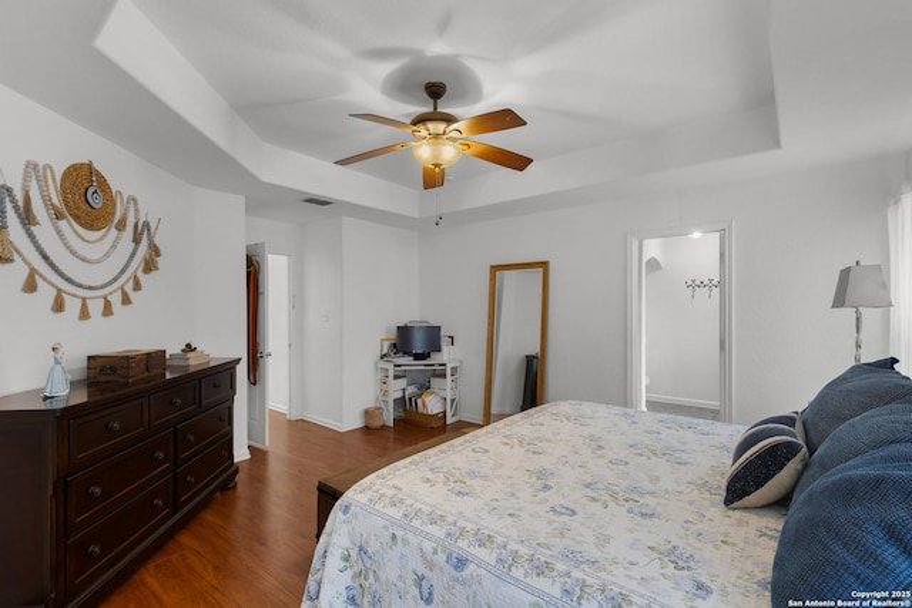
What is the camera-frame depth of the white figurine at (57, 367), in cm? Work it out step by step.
Edges: (56, 343), (56, 398)
True span parallel to the image plane: about 24.6 cm
Apparent span = 398 - 343 = 55 px
Focal length: about 430 px
Depth = focal length * true span / apparent span = 430 * 24.6 / 55 = 192.3 cm
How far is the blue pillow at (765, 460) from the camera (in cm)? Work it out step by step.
Edges: (767, 417), (767, 506)
True span parallel to the image plane: about 27.8 cm
Apparent span = 506 - 417 = 89 px
Depth = focal length * true span / apparent span = 430 * 27.8 / 89 = 134.3 cm
